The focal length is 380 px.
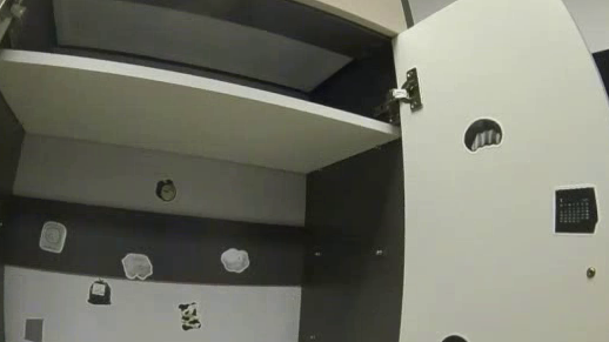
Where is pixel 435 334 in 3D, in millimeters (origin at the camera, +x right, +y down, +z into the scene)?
(139, 186, 336)

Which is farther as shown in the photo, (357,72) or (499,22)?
(357,72)

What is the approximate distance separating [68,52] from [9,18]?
0.952 feet

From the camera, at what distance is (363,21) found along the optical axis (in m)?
0.468

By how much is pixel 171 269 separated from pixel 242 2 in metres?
0.457

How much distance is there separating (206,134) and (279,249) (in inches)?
11.31

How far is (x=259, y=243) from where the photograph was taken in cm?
63.6

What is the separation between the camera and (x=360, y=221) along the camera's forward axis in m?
0.530

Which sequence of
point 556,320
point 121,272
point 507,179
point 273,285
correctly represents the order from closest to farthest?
point 556,320 < point 507,179 < point 121,272 < point 273,285

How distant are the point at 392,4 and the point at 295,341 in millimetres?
673

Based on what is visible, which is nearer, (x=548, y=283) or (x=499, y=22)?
(x=548, y=283)

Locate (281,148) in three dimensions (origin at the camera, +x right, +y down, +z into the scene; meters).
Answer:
(-0.033, -0.037, 0.550)

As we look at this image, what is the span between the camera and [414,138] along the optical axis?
42.9cm

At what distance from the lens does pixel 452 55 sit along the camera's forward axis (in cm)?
39.2

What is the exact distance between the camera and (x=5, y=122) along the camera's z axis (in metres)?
0.351

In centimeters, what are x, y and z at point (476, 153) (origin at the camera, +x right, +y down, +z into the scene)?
(17.1, -2.2, 34.6)

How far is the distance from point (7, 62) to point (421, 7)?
2037mm

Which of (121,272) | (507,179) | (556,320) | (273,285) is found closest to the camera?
(556,320)

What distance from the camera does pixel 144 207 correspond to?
0.546 m

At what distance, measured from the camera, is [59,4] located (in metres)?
0.389

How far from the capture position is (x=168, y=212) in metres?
0.566

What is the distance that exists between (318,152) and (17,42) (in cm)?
43.6

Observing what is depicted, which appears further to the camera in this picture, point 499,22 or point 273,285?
point 273,285
